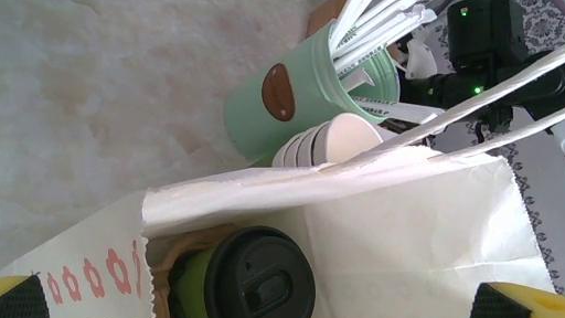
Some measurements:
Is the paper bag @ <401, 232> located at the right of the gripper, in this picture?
yes
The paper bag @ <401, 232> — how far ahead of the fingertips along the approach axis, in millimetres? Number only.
160
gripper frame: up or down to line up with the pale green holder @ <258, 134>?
down
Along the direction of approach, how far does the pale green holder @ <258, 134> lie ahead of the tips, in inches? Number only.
13.4
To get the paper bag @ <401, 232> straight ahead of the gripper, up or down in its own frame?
down
